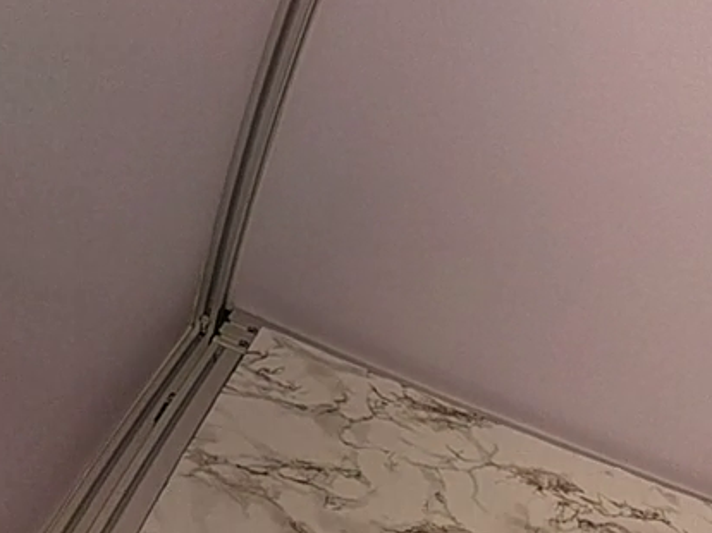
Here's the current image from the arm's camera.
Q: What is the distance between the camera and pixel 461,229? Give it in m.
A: 0.61 m
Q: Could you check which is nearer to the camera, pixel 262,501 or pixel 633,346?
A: pixel 262,501
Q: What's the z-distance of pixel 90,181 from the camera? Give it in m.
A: 0.33 m
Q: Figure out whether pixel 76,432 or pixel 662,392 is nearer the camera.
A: pixel 76,432
